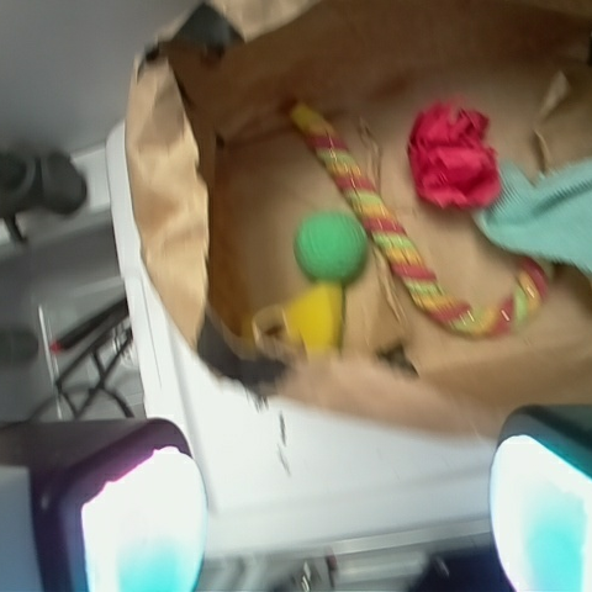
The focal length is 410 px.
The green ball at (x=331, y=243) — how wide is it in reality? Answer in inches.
It's about 1.8 in across.
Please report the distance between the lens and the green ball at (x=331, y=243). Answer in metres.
It's roughly 0.238 m from the lens.
